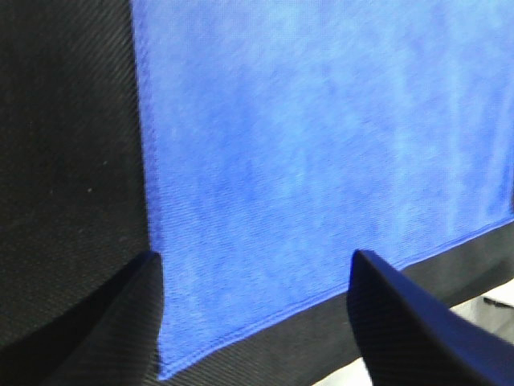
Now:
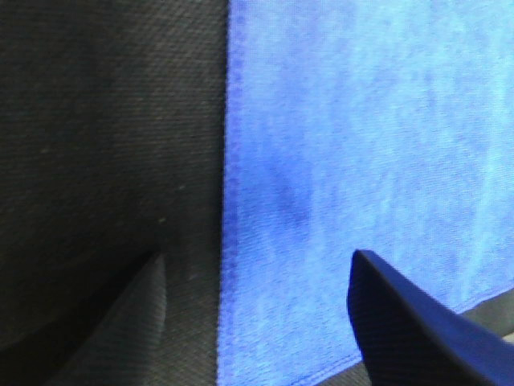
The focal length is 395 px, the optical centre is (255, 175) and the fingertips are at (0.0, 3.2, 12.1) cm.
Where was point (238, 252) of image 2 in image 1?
[162, 217]
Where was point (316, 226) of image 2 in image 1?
[235, 196]
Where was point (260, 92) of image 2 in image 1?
[168, 84]
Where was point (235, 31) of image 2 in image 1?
[140, 34]
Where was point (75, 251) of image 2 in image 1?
[16, 214]
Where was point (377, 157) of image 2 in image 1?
[286, 137]
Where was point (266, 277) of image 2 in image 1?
[191, 238]
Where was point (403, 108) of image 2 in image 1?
[306, 96]
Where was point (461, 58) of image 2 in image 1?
[356, 52]
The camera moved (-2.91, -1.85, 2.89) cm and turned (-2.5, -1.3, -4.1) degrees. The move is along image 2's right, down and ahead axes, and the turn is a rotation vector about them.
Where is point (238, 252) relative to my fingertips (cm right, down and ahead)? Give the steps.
In image 1: (162, 217)
Lens distortion: small
Corrected for the turn = (162, 217) rotated by (2.5, 1.3, 4.1) degrees = (170, 193)
Disparity in x = 170 - 238 = -68 px
Pixels from centre = 170 - 255 = -85 px
Depth = (focal length × move right - pixels from centre × move ahead) / disparity = (395 × (-2.91) - (-85) × 2.89) / (-68) = (-1149.45 - (-245.65)) / (-68) = -903.8 / (-68) = 13.3 cm
Right of the camera = (x - centre x) × depth / focal length = (238 - 255) × 13.3 / 395 = -0.6 cm
Down from the camera = (y - centre y) × depth / focal length = (252 - 175) × 13.3 / 395 = 2.6 cm
From the fingertips = (right, down, depth) - fingertips = (-0.6, 2.6, 13.3) - (0.0, 3.2, 12.1) = (-0.6, -0.6, 1.2) cm
If I closed now, would that point be between the fingertips? maybe
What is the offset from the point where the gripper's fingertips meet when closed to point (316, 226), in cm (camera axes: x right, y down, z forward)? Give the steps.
In image 1: (235, 196)
Lens distortion: small
Corrected for the turn = (235, 196) rotated by (2.5, 1.3, 4.1) degrees = (243, 178)
Disparity in x = 243 - 316 = -73 px
Pixels from centre = 243 - 255 = -12 px
Depth = (focal length × move right - pixels from centre × move ahead) / disparity = (395 × (-2.91) - (-12) × 2.89) / (-73) = (-1149.45 - (-34.68)) / (-73) = -1114.77 / (-73) = 15.3 cm
Right of the camera = (x - centre x) × depth / focal length = (316 - 255) × 15.3 / 395 = 2.4 cm
Down from the camera = (y - centre y) × depth / focal length = (226 - 175) × 15.3 / 395 = 2.0 cm
From the fingertips = (right, down, depth) - fingertips = (2.4, 2.0, 15.3) - (0.0, 3.2, 12.1) = (2.4, -1.2, 3.2) cm
If I closed now, would that point be between the fingertips? no
